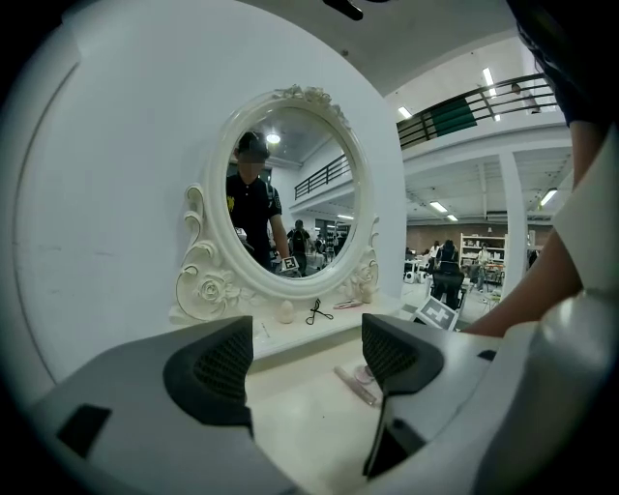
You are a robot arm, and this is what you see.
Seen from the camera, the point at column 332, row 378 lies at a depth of 26.1 centimetres.
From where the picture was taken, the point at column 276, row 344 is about 26.5 centimetres away.
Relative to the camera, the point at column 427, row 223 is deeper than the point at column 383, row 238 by 308.2 centimetres.
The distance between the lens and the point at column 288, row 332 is 31.3 centimetres.
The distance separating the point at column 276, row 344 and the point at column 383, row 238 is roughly 62.1 centimetres.
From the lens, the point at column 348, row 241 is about 53.5 centimetres away.
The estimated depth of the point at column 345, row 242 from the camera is 54.0 centimetres.
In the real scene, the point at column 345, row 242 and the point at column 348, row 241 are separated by 1.2 centimetres, point to point.
